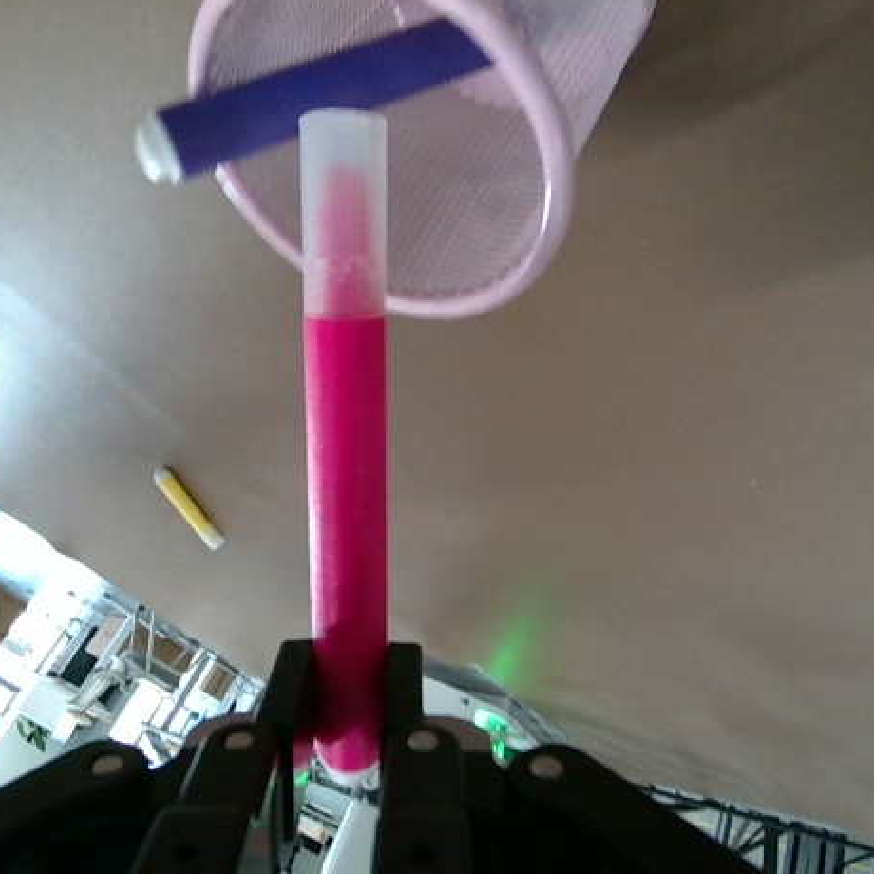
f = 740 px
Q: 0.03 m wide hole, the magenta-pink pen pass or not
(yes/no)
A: yes
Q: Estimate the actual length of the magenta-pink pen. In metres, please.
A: Somewhere around 0.127 m.
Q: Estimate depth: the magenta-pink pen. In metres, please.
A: About 0.122 m.
